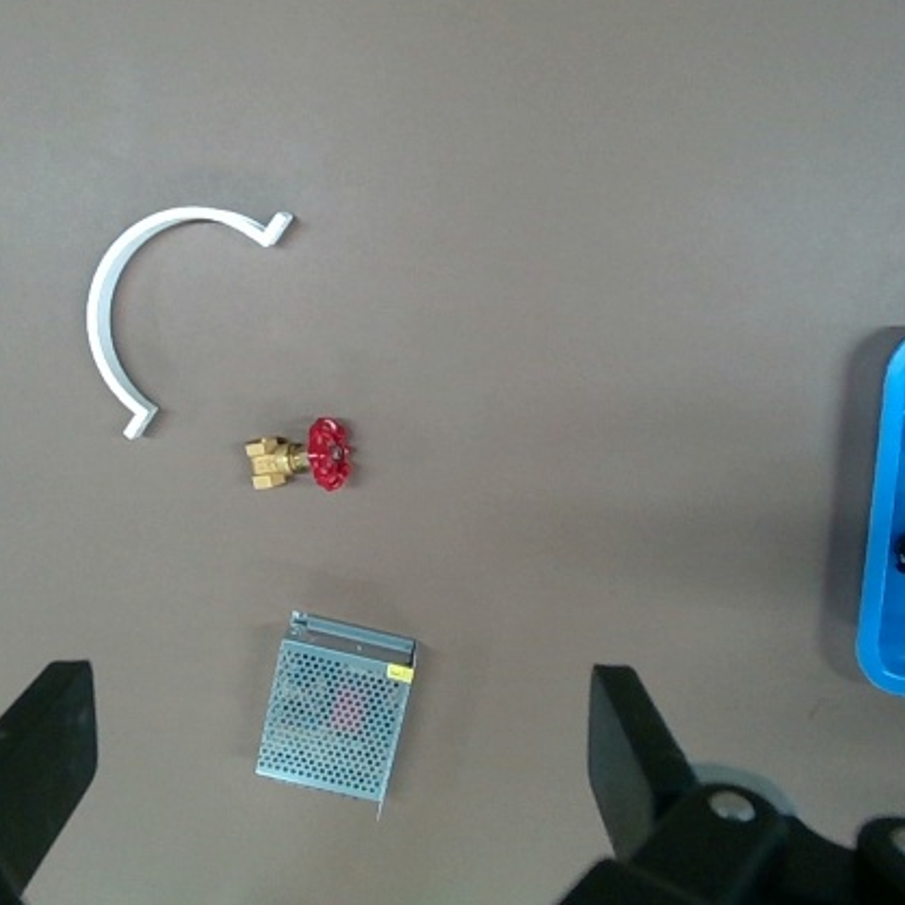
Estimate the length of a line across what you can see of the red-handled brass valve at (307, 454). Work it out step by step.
True size ≈ 7.5 cm
Opposite edges: (247, 454), (349, 454)
Size in pixels = 349 - 247 = 102 px
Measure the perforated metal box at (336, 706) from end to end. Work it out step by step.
True size ≈ 12.4 cm
Opposite edges: (317, 787), (355, 627)
Size in pixels = √((355 - 317)² + (787 - 627)²) = 164 px
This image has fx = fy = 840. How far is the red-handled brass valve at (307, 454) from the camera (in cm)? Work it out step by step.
Depth = focal length · true size / size in pixels = 840 · 7.5 / 102 = 61.8 cm
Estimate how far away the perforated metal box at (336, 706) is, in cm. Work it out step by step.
Depth = focal length · true size / size in pixels = 840 · 12.4 / 164 = 63.5 cm
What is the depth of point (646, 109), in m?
0.584
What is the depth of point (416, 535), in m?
0.633
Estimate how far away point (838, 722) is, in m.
0.629
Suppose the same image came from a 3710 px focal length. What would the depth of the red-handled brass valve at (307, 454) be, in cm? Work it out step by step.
Depth = focal length · true size / size in pixels = 3710 · 7.5 / 102 = 272.8 cm
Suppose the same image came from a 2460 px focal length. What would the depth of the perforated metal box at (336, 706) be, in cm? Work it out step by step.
Depth = focal length · true size / size in pixels = 2460 · 12.4 / 164 = 186.0 cm
